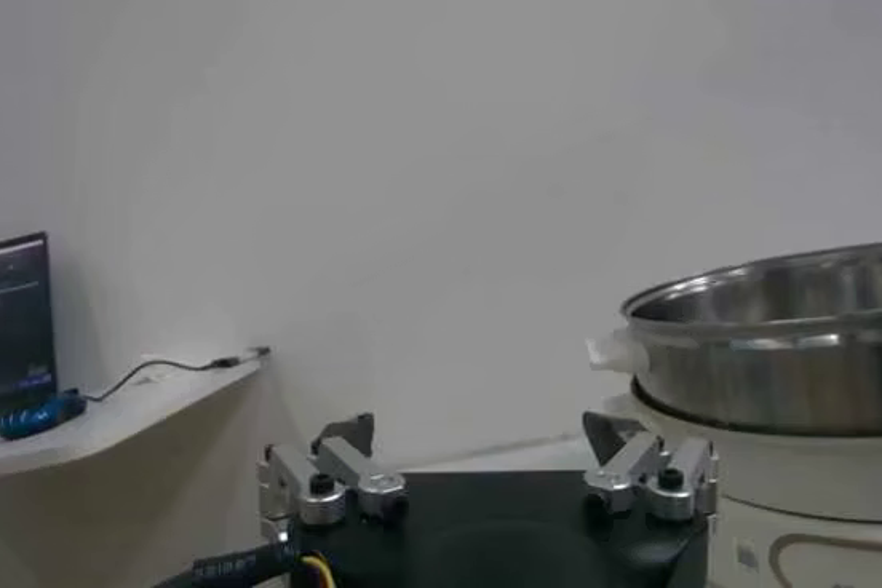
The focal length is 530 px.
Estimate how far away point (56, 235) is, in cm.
81.6
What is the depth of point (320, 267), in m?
0.77
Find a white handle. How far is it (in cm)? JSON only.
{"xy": [619, 355], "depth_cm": 42.5}
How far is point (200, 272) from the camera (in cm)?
79.4
